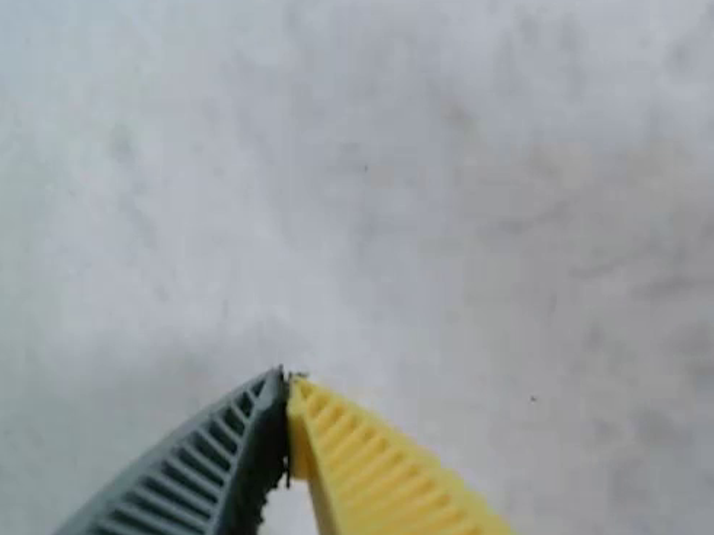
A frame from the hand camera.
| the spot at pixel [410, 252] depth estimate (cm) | 15.5 |
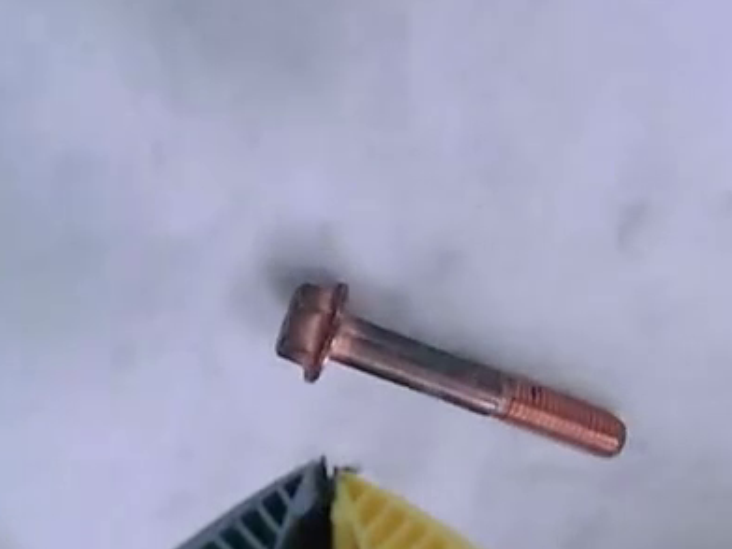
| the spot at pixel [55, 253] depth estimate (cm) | 17.8 |
